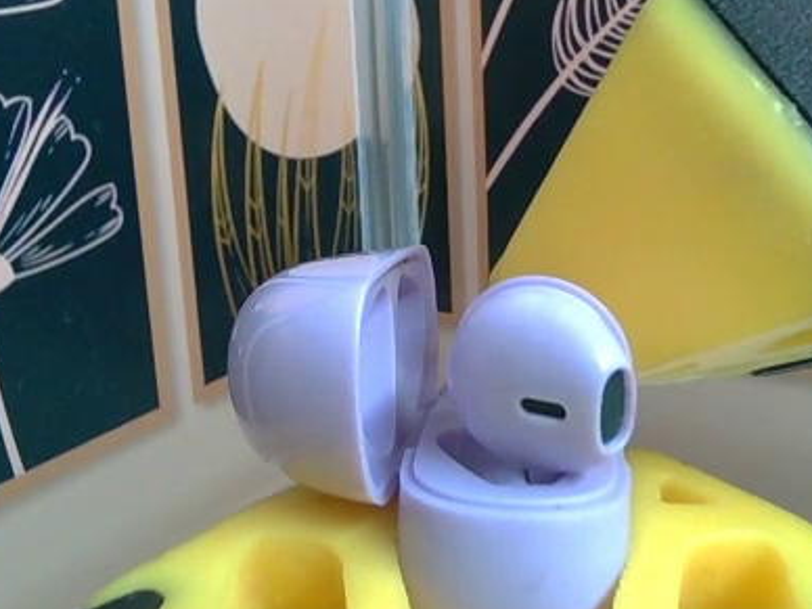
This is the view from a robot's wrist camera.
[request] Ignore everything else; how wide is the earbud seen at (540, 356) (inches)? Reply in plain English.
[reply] The earbud seen at (540, 356) has a width of 0.6 in.
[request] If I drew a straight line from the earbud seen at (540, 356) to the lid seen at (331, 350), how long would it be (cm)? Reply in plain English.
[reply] Taking depth into account, the earbud seen at (540, 356) and the lid seen at (331, 350) are 2.0 cm apart.
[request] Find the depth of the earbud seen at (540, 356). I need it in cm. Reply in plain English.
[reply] The earbud seen at (540, 356) lies at roughly 7.1 cm from the camera.
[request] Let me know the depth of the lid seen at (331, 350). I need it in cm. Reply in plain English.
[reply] The estimated depth of the lid seen at (331, 350) from the camera is 7.6 cm.
